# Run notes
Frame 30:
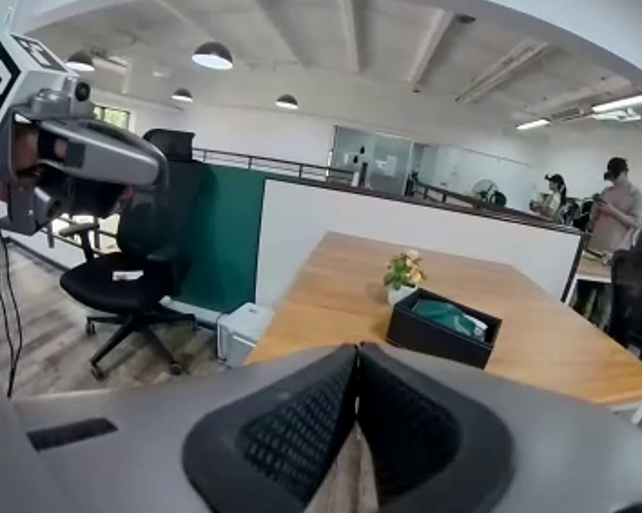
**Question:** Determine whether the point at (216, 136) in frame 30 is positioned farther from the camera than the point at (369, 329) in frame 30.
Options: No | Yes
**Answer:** Yes

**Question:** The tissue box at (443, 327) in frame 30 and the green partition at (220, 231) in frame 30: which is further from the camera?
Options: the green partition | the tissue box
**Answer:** the green partition

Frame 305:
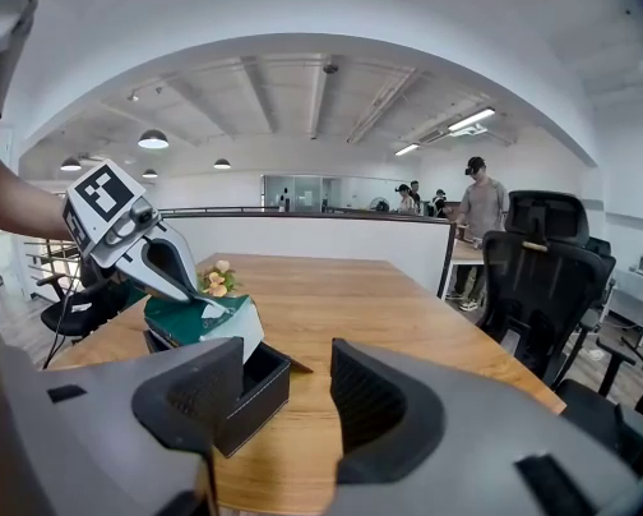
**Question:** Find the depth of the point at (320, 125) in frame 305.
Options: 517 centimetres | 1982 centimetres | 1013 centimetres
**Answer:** 517 centimetres

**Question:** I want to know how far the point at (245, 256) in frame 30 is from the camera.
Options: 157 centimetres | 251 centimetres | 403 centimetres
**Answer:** 157 centimetres

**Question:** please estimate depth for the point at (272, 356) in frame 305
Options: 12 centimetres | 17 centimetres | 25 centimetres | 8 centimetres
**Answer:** 25 centimetres

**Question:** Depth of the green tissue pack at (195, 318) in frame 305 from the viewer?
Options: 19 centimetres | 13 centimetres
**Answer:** 19 centimetres

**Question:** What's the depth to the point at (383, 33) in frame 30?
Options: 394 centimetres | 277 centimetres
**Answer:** 394 centimetres

